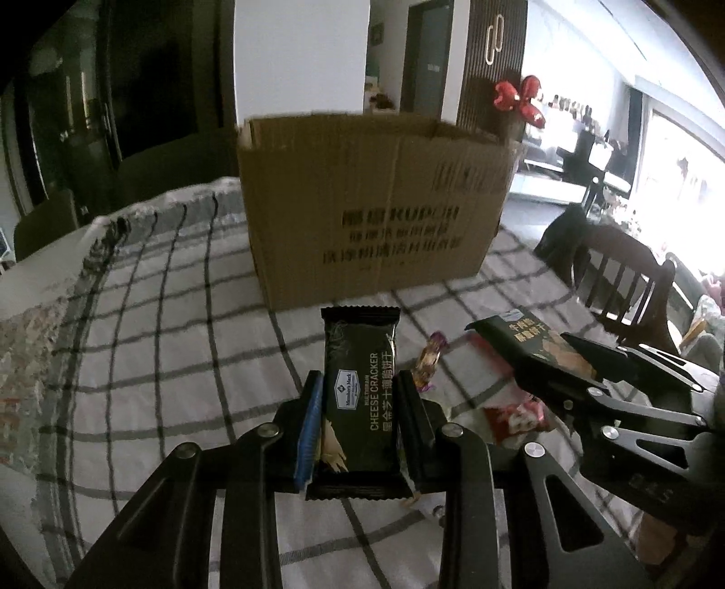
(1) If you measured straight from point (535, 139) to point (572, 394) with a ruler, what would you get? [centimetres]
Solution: approx. 319.9 cm
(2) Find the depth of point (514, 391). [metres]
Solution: approx. 0.200 m
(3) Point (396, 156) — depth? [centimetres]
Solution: approx. 16.7 cm
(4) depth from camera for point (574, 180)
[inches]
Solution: approx. 92.1 in
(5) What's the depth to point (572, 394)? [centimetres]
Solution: approx. 9.0 cm
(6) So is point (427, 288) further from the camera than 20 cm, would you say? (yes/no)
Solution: yes
